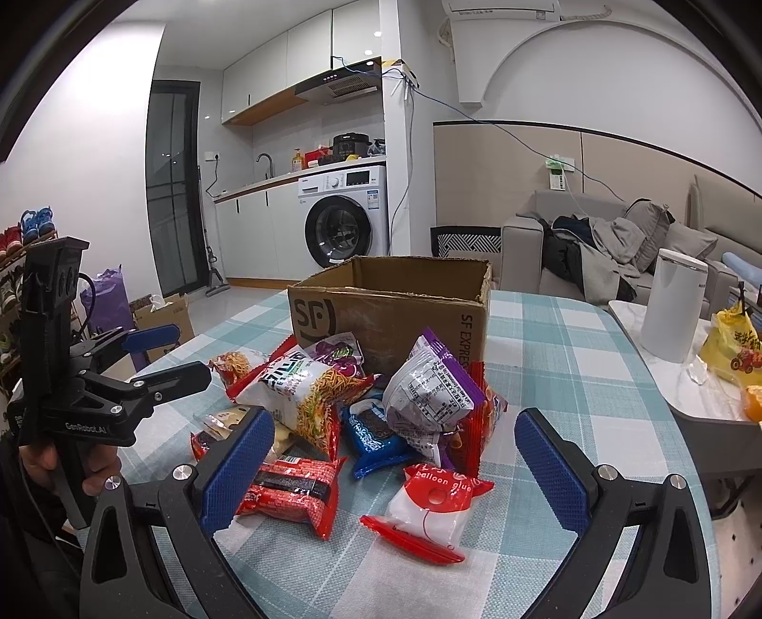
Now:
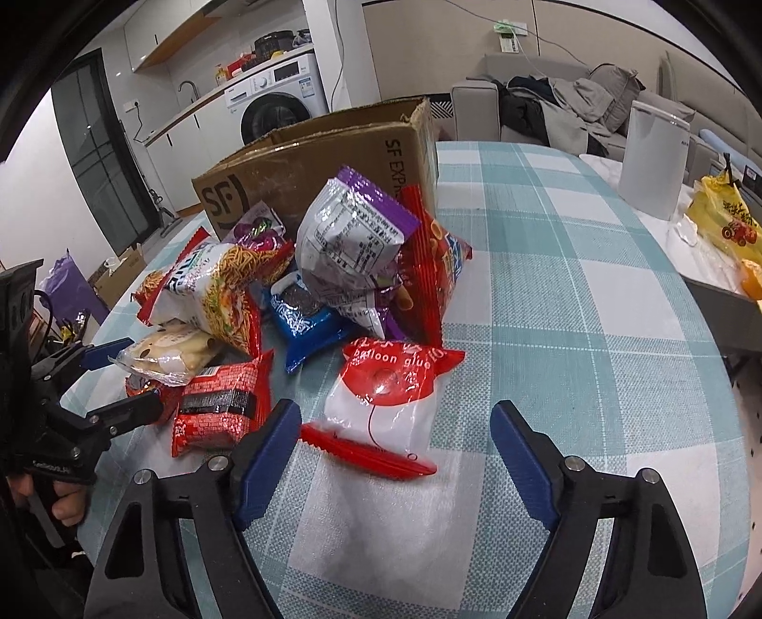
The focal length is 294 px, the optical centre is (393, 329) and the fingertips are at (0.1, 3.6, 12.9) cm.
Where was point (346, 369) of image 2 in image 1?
[409, 483]
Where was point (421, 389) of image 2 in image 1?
[463, 504]
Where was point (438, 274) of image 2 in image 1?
[484, 425]
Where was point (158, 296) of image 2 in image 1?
[251, 383]
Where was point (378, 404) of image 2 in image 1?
[431, 510]
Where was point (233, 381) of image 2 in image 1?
[315, 473]
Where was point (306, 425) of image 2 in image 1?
[369, 517]
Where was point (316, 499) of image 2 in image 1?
[365, 570]
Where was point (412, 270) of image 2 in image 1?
[466, 421]
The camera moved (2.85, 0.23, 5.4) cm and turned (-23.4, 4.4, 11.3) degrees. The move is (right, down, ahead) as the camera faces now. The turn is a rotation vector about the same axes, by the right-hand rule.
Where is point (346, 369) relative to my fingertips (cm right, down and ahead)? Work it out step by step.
Same point in image 1: (409, 483)
Lens distortion: too large to triangulate
Depth by eye ≈ 12.8 cm
Right of the camera = (x - centre x) * depth / focal length = (346 - 393) * 12.8 / 294 = -2.0 cm
Down from the camera = (y - centre y) * depth / focal length = (369 - 329) * 12.8 / 294 = 1.7 cm
Offset = (right, down, depth) - fingertips = (-2.0, 1.7, 12.8) - (0.1, 3.6, 12.9) = (-2.1, -1.9, -0.1) cm
Between the fingers? no
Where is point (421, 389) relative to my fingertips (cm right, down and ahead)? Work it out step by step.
Same point in image 1: (463, 504)
Lens distortion: too large to triangulate
Depth by eye ≈ 11.7 cm
Right of the camera = (x - centre x) * depth / focal length = (421 - 393) * 11.7 / 294 = 1.1 cm
Down from the camera = (y - centre y) * depth / focal length = (389 - 329) * 11.7 / 294 = 2.4 cm
Offset = (right, down, depth) - fingertips = (1.1, 2.4, 11.7) - (0.1, 3.6, 12.9) = (1.0, -1.2, -1.2) cm
Between the fingers? maybe
